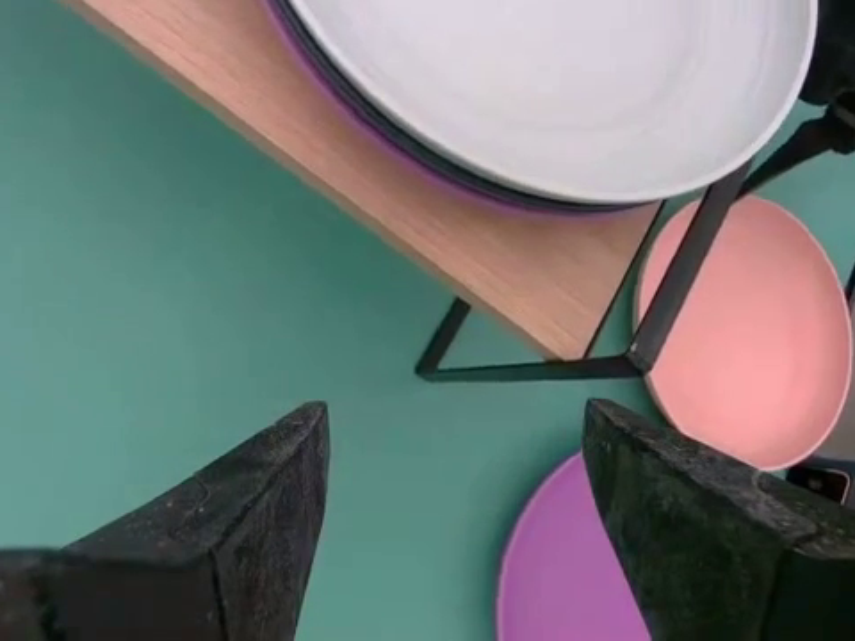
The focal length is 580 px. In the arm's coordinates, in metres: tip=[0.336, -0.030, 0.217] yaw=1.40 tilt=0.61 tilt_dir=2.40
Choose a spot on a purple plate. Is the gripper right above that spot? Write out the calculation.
Purple plate: at (565, 602)
Spot straight below the gripper: (290, 419)
Offset right in the picture ~ 0.165 m
Offset up in the picture ~ -0.110 m
Picture right, in the arm's axes = (cos(yaw), sin(yaw)) = (cos(1.40), sin(1.40)) = (0.170, 0.985)
Picture up, in the arm's axes = (-sin(yaw), cos(yaw)) = (-0.985, 0.170)
Move = offset right * picture right + offset up * picture up = 0.165 * (0.170, 0.985) + (-0.110) * (-0.985, 0.170) = (0.136, 0.144) m
New position = tip + move = (0.336, -0.030) + (0.136, 0.144) = (0.472, 0.114) m
Length of the move = sqrt(0.136**2 + 0.144**2) = 0.198 m
Lined up (within 0.02 m)? 0.198 >= 0.02, so no
